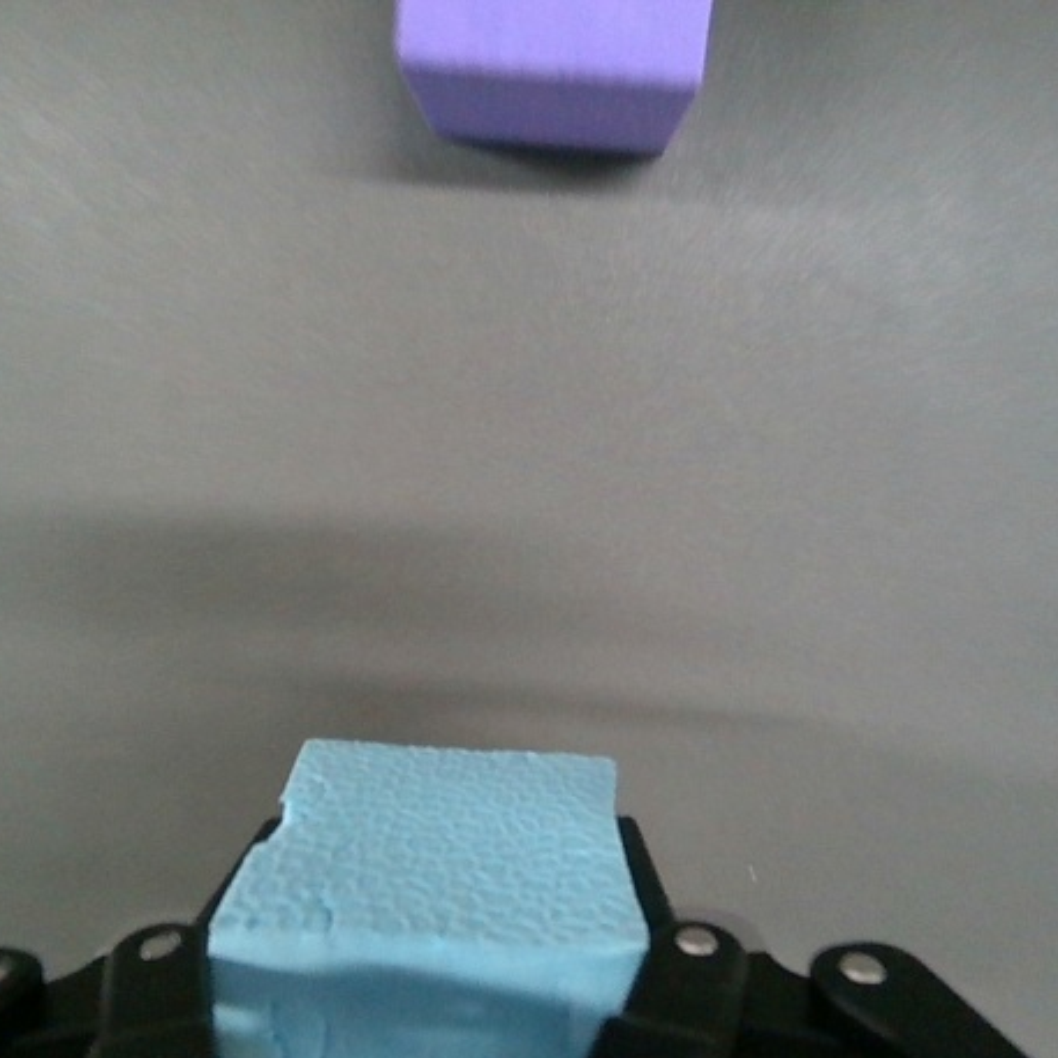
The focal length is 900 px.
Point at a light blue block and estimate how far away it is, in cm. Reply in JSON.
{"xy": [429, 938], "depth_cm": 10.6}
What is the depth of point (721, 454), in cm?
25.2
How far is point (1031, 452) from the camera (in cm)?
24.7
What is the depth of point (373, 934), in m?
0.106
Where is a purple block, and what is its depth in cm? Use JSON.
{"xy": [589, 75], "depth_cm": 18.5}
